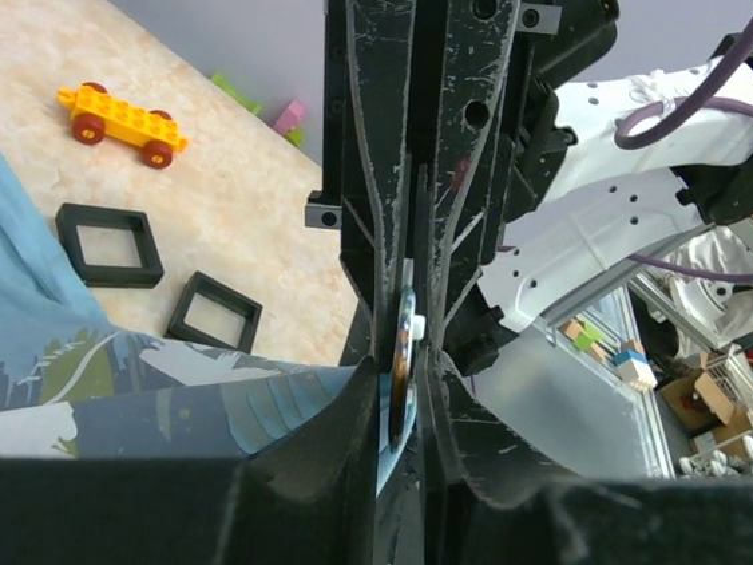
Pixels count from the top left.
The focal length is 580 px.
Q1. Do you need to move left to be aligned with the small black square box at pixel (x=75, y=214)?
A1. Yep

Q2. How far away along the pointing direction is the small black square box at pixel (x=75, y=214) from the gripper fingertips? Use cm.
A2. 27.2 cm

